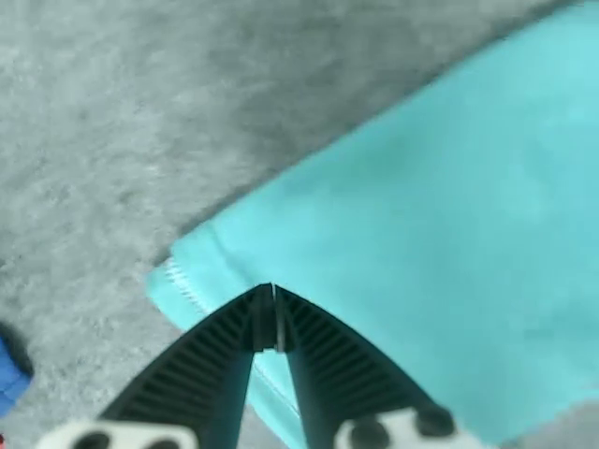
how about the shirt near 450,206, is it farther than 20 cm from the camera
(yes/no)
no
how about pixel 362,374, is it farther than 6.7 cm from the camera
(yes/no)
yes
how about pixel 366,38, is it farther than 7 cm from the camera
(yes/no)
yes
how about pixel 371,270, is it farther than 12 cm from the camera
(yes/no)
yes
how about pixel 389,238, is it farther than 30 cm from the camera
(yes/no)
no
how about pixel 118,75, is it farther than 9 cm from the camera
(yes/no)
yes
